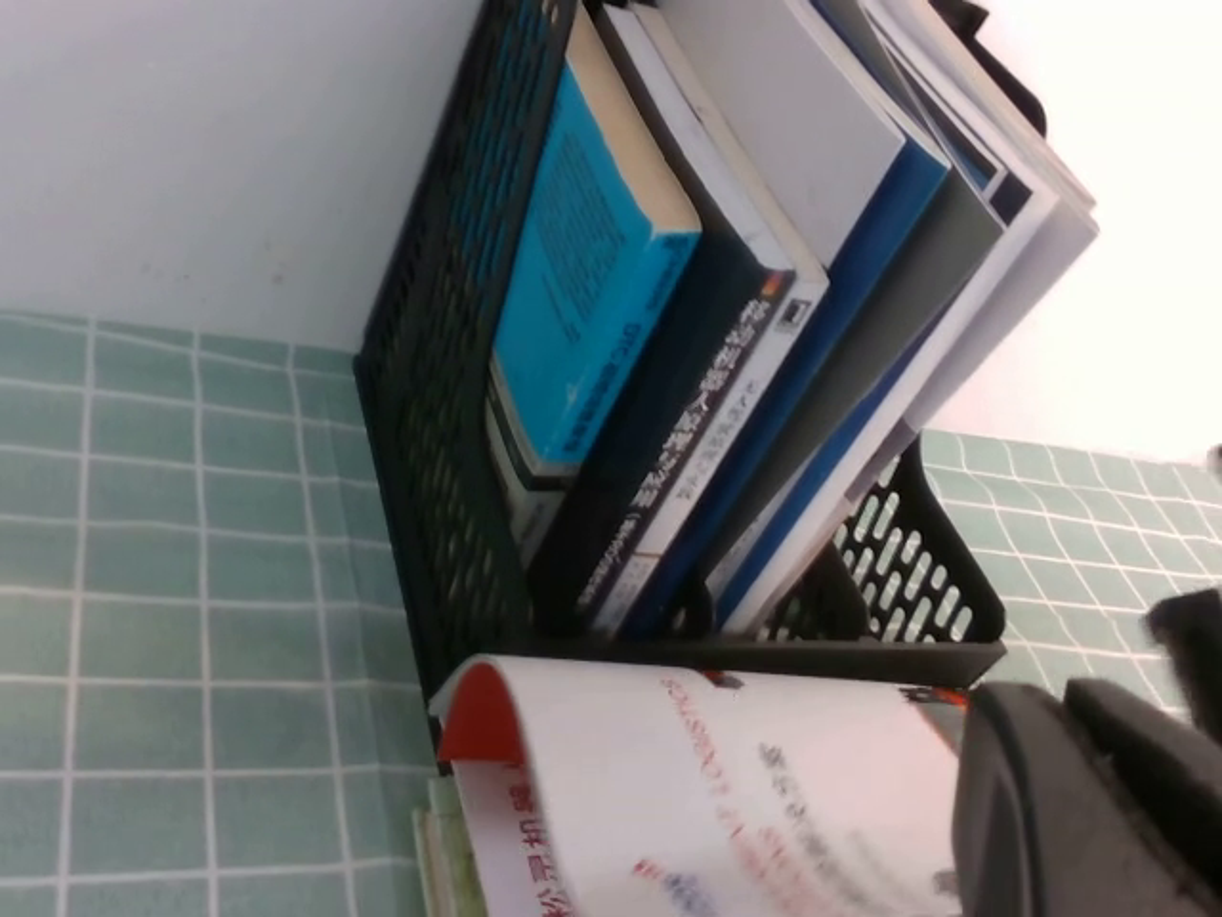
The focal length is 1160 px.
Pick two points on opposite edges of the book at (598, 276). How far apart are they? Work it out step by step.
Actual size ≈ 18.0 cm
Endpoints: (528, 557), (639, 116)
Size in pixels = sqrt((639 - 528)^2 + (557 - 116)^2) = 455 px
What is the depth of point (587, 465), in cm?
44.8
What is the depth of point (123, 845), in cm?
42.0
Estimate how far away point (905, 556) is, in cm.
64.3
